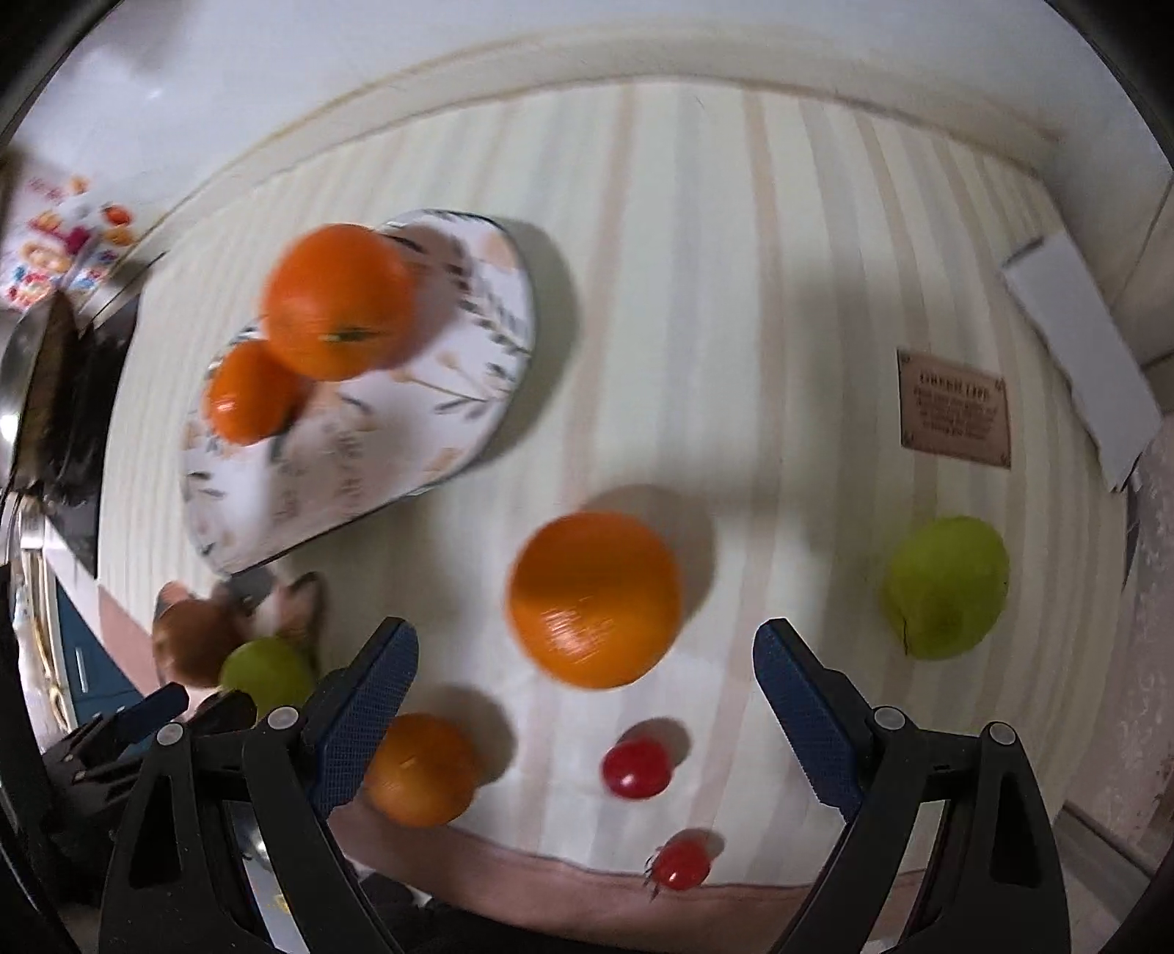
The true width of the larger orange @ (x=593, y=601) is 6 centimeters.
The straight-line distance between the brown label @ (x=952, y=405) and the floral plate @ (x=373, y=439) is 29 centimeters.
Comparing how far the green apple @ (x=943, y=594) and the floral plate @ (x=373, y=439) are from the camera, the nearer is the green apple.
